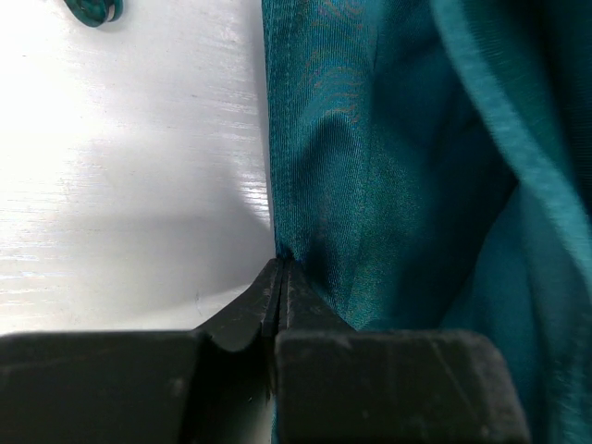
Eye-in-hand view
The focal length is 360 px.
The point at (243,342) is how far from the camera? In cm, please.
~6.7 centimetres

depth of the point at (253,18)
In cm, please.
~10.7 centimetres

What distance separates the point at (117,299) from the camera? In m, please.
~0.129 metres

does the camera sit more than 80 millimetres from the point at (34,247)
yes

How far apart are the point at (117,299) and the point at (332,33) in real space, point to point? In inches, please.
~4.6 inches

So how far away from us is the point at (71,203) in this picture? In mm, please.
~110 millimetres

